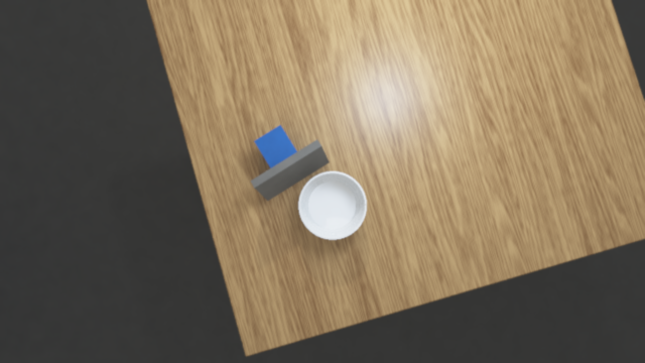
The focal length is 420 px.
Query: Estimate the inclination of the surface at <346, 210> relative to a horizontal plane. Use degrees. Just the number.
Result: 0
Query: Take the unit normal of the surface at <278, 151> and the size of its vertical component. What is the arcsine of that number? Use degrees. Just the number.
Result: 90
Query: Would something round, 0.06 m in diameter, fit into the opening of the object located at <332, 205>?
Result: Yes.
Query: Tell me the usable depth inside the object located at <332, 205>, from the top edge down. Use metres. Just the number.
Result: 0.05
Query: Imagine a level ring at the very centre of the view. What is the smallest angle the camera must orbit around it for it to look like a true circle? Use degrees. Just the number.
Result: 2
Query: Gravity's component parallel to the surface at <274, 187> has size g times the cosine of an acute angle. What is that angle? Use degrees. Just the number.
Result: 22
